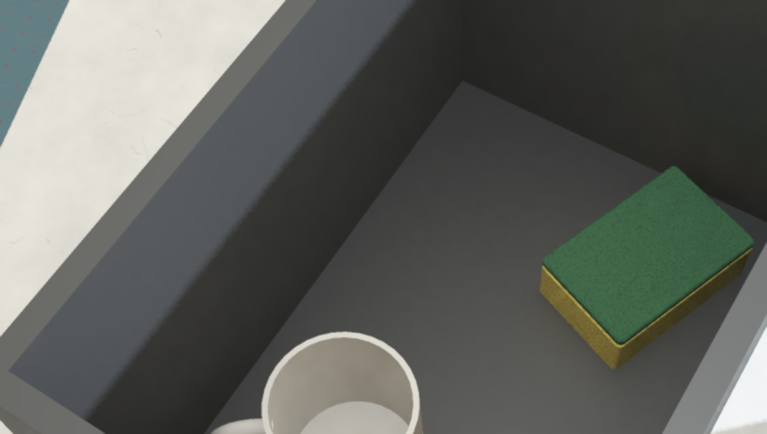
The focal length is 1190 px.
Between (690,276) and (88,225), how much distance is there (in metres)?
0.379

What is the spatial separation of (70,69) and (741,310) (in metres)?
0.533

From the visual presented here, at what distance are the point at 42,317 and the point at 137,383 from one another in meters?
0.105

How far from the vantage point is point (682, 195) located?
0.703 m

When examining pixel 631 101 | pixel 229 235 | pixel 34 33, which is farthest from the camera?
pixel 34 33

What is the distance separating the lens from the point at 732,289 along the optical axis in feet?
2.346

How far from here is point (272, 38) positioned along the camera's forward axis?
1.829ft

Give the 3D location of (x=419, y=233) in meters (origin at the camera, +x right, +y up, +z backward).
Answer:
(0.022, -0.011, -0.749)

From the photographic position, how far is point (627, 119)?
0.735m

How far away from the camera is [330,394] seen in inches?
26.58

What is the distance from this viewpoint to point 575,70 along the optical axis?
28.55 inches

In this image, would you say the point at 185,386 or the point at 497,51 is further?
the point at 497,51

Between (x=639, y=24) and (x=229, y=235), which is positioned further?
(x=639, y=24)

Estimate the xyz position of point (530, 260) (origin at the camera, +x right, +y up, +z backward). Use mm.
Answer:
(91, -27, -734)

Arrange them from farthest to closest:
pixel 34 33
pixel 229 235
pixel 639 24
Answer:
1. pixel 34 33
2. pixel 639 24
3. pixel 229 235

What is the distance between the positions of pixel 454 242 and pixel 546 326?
80 mm

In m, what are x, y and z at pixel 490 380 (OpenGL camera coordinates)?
(0.063, -0.095, -0.696)

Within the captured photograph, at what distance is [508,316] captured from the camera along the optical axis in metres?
0.716

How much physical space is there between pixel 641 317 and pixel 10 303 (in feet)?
1.268

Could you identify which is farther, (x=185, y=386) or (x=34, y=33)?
(x=34, y=33)

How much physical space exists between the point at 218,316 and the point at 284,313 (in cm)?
8.6

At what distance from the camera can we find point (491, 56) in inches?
30.10

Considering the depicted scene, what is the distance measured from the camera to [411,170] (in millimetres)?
773
